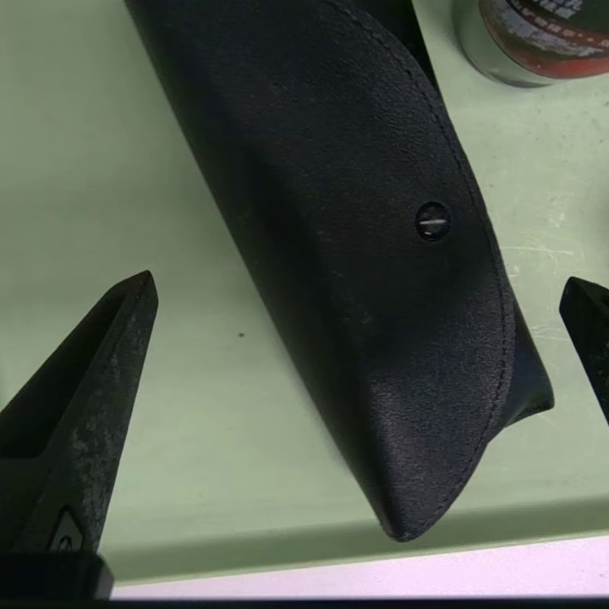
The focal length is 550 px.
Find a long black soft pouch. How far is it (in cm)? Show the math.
Position in the image: (358, 255)
Opposite edges: (251, 277), (474, 177)
Apparent size = sqrt((474 - 251)^2 + (277 - 177)^2) = 244 px
Physical size ≈ 6.6 cm
Distance = focal length * physical size / apparent size = 550 * 6.6 / 244 = 14.9 cm
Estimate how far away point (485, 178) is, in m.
0.17
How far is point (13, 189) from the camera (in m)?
0.17
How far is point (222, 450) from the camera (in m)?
0.20
